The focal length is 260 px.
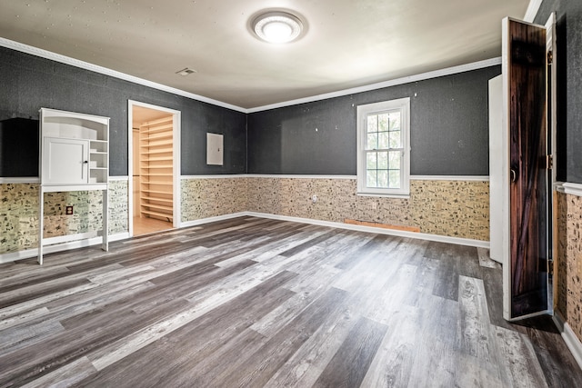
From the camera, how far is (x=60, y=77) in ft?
11.6

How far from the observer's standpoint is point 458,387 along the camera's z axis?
128 centimetres

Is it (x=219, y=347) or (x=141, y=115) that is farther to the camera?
(x=141, y=115)

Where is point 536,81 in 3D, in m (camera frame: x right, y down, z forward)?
(1.78, -0.82, 1.91)

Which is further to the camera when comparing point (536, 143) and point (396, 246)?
point (396, 246)

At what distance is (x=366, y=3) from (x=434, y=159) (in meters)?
2.63

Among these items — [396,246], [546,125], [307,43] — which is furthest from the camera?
[396,246]

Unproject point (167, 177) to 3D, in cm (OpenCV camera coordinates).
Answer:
(-280, -37, 600)

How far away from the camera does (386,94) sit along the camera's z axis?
4559 millimetres

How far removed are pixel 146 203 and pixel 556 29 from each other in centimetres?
721

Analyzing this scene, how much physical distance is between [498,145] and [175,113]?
512 cm

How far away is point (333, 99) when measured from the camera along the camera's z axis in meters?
5.18

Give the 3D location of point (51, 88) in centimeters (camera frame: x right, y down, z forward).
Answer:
(-316, -139, 348)

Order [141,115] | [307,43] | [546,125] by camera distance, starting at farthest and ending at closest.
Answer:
1. [141,115]
2. [307,43]
3. [546,125]

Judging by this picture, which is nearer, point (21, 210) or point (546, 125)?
point (546, 125)

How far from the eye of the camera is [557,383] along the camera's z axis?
1308mm

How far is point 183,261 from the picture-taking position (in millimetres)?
3141

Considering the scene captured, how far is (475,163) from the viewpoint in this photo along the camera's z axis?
3.82 m

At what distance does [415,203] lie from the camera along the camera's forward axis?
14.1 feet

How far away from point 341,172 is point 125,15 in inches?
152

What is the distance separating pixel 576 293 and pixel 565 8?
1838 millimetres

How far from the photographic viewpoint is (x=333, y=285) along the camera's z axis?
8.11 ft

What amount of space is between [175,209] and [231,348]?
4.02m
